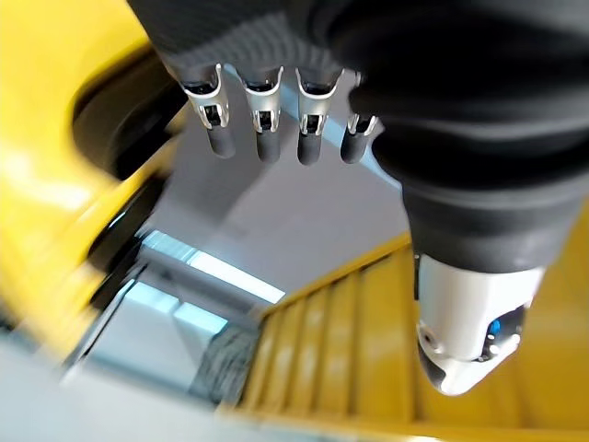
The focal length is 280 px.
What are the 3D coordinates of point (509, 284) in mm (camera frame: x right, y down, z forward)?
(64, 17, 87)

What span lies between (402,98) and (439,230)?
3.8 cm

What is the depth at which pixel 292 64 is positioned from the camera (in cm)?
8.9

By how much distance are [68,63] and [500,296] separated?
27.8 cm

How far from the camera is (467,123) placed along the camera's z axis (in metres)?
0.055

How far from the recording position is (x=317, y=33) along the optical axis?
69 millimetres

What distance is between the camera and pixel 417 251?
0.116 metres

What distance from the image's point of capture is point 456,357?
14.9 cm

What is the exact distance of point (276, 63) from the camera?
0.091 metres

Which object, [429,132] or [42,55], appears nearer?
[429,132]

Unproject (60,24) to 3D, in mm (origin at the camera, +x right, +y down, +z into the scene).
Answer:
(-145, -123, 166)

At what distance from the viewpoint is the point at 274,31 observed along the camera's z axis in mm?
76

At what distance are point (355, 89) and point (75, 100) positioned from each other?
0.810 feet

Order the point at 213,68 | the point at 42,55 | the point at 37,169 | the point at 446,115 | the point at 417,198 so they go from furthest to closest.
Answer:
the point at 37,169 → the point at 42,55 → the point at 213,68 → the point at 417,198 → the point at 446,115

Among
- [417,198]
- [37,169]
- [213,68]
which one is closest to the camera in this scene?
[417,198]

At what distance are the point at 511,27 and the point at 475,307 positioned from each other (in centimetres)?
8.7

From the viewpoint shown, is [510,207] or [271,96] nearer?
[510,207]

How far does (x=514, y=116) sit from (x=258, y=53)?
0.072m

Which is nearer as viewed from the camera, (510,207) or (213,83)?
(510,207)

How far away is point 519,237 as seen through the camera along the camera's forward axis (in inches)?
2.82

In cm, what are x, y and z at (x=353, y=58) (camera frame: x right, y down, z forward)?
(1.2, -4.1, 6.8)

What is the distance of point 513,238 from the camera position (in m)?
0.072
